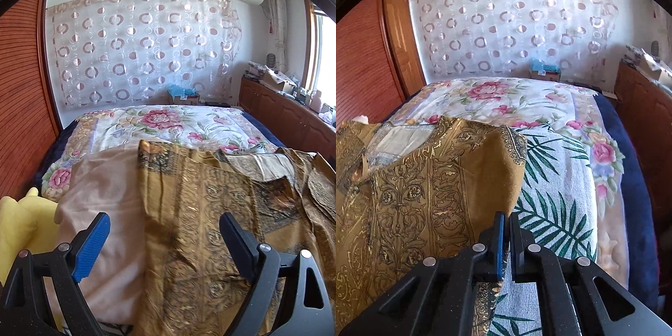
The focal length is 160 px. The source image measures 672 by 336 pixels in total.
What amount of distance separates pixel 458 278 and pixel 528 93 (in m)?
0.981

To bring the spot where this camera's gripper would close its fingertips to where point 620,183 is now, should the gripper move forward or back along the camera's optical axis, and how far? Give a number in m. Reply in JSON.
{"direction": "forward", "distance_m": 0.336}

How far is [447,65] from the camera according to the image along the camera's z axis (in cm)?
164.6

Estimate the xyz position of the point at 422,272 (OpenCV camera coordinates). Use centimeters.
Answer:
(-3.7, 4.7, 5.7)

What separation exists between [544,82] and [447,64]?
1.303 m

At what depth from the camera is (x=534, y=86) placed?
3.202ft

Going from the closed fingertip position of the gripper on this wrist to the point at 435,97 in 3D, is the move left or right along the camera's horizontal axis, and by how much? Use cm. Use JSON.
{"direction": "left", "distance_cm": 43.9}

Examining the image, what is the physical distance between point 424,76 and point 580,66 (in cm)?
189.8

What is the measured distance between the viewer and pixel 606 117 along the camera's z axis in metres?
0.743

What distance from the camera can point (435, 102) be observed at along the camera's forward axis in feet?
2.916

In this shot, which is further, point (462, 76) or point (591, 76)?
point (462, 76)

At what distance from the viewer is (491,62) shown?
1.562 m

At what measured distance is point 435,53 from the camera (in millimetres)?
1521

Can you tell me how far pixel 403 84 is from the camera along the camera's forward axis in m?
0.977

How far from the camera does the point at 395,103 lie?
37.63 inches

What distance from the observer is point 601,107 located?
2.690ft

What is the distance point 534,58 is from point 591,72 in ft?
2.086

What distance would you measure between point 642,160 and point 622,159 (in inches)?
33.72

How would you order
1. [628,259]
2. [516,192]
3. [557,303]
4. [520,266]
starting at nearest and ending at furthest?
[557,303]
[520,266]
[516,192]
[628,259]

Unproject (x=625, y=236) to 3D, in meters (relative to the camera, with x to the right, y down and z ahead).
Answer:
(0.350, 0.189, 0.344)

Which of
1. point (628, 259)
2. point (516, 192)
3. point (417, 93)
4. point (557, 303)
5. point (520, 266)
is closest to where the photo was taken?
point (557, 303)

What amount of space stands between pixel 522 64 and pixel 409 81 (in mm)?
1325

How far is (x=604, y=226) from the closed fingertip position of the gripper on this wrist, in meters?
0.394

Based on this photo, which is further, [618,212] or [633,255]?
[618,212]

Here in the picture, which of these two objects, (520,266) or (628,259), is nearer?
(520,266)

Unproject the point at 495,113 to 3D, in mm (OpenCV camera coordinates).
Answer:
(-39, -258, 743)

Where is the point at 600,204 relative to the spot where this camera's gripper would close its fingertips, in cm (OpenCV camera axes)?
(28.8, 5.8, 29.8)
